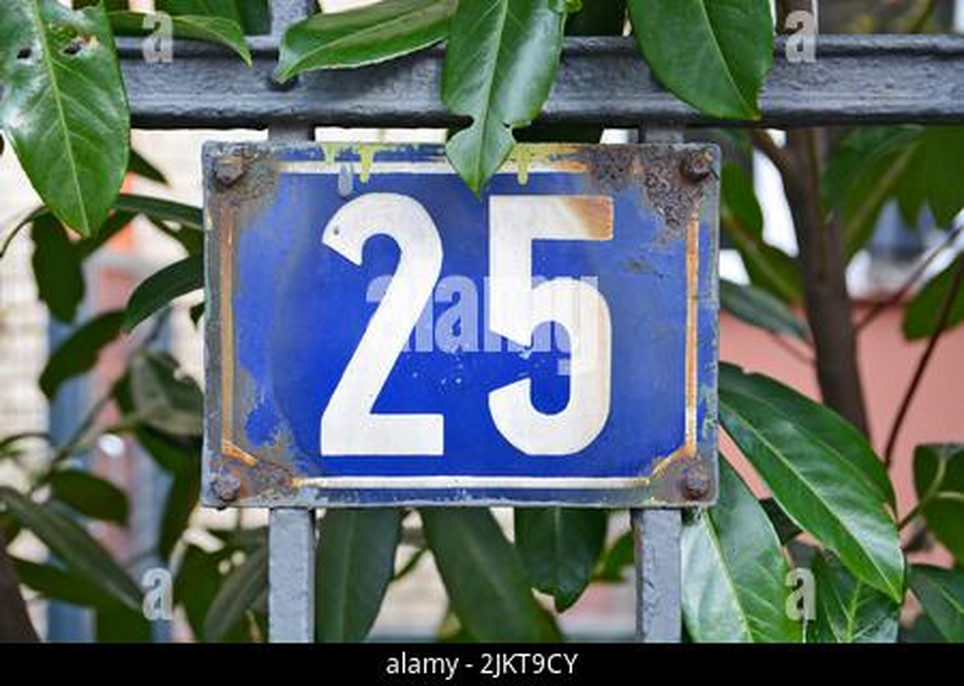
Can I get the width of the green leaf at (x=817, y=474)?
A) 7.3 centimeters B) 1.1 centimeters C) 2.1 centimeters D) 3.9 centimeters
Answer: D) 3.9 centimeters
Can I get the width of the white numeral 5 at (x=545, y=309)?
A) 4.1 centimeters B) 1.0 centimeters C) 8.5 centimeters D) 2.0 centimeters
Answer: A) 4.1 centimeters
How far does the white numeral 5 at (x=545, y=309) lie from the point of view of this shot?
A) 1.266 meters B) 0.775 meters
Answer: B) 0.775 meters
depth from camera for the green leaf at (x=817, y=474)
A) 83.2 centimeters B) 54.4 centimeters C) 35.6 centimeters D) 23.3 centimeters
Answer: A) 83.2 centimeters
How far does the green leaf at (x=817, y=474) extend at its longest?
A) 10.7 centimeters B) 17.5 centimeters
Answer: A) 10.7 centimeters
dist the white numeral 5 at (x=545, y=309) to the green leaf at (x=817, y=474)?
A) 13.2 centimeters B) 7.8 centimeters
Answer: A) 13.2 centimeters
